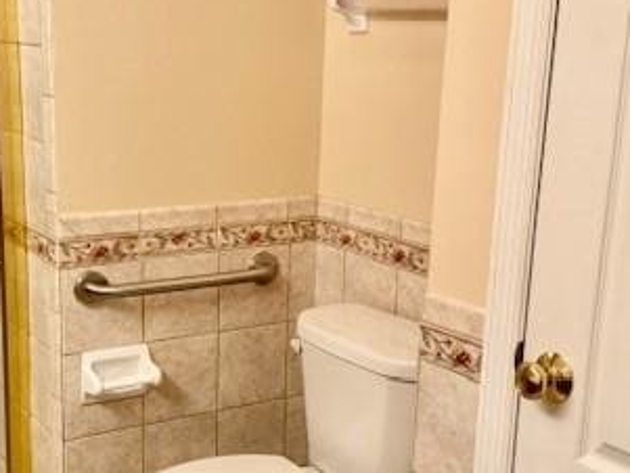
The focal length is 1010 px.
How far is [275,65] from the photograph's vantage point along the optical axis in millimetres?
2387

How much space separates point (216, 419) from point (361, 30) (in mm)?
988

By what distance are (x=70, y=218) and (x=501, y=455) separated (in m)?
1.10

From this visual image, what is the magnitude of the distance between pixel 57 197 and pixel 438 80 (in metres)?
0.84

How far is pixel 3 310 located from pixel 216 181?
0.63 m

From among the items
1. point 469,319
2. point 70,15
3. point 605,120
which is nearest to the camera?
point 605,120

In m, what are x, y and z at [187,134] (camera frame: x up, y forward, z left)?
(0.23, 2.29, 0.29)

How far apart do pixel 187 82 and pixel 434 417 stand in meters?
1.02

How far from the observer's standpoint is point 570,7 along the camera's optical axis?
134 centimetres

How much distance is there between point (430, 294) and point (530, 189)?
304 millimetres

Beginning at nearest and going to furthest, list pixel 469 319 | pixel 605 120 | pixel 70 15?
pixel 605 120
pixel 469 319
pixel 70 15

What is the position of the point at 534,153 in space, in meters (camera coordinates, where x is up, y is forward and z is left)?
(0.11, 1.40, -0.30)

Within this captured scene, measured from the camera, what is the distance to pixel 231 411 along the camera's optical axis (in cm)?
247

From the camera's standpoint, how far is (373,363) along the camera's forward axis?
1.97m

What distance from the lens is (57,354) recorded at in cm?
221

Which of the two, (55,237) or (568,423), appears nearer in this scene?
(568,423)

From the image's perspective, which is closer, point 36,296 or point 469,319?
point 469,319

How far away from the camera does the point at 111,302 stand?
2235 millimetres

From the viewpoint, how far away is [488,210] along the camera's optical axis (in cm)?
153

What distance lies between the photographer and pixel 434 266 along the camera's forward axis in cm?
164

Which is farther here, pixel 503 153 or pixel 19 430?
pixel 19 430

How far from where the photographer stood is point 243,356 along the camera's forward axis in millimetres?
2466

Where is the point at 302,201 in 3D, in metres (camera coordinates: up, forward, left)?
(0.08, 2.49, 0.03)
